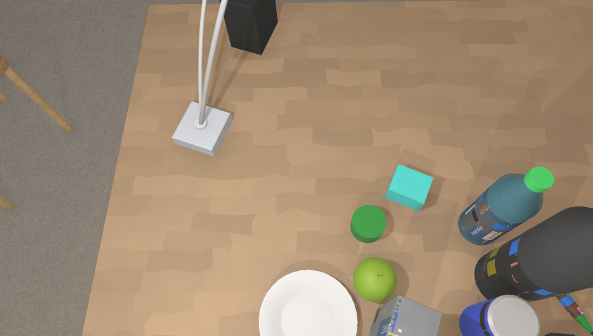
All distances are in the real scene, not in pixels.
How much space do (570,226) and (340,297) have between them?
337 millimetres

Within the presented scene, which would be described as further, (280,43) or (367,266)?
(280,43)

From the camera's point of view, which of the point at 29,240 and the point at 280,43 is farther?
the point at 29,240

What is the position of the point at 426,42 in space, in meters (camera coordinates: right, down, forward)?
(0.274, -0.264, 0.880)

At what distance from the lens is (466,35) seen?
885 millimetres

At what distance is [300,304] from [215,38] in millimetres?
424

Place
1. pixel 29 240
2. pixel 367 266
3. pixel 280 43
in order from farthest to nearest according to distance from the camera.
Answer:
1. pixel 29 240
2. pixel 280 43
3. pixel 367 266

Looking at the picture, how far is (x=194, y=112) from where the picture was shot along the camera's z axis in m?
0.791

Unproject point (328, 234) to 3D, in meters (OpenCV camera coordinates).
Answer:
(0.055, 0.113, 0.719)

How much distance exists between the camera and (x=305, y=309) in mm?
666

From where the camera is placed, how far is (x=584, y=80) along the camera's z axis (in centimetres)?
83.0

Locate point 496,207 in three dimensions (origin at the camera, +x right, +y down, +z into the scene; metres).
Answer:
(0.277, 0.055, 0.579)

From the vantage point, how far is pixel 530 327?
1.762 feet

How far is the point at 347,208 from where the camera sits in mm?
736

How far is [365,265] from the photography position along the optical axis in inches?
25.21

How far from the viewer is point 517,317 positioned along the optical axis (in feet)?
1.779

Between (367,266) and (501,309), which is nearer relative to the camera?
(501,309)

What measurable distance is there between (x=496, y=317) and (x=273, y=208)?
0.380 m

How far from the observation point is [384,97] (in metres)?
0.827

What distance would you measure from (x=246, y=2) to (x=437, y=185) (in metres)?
0.478

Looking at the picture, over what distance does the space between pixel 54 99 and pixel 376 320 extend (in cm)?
181.1

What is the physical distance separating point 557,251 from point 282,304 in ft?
1.290

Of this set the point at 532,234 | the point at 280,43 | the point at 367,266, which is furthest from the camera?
the point at 280,43
